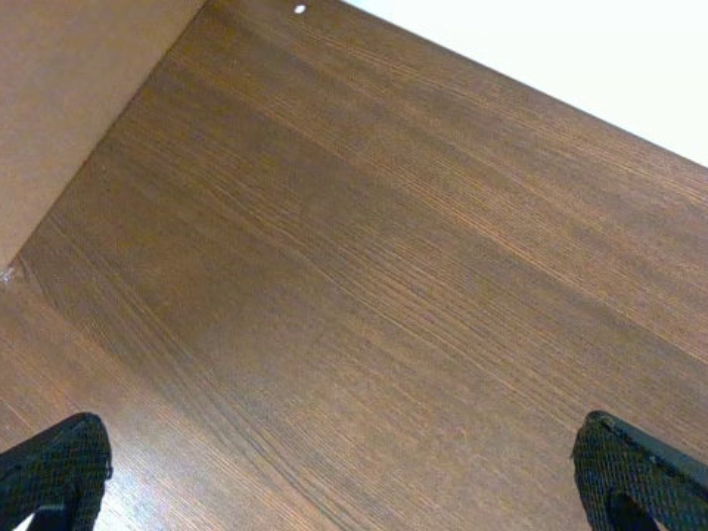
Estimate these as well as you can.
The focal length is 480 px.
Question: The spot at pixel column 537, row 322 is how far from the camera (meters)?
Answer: 0.399 m

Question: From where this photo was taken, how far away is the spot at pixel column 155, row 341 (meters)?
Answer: 0.447 m

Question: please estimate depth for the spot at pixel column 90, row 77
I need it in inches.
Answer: 18.3 in

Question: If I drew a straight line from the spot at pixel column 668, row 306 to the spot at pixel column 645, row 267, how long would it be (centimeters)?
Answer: 3.5 cm

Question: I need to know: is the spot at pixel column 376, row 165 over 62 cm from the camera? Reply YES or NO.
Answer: NO

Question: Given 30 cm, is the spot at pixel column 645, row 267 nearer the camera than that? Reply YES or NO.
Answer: NO

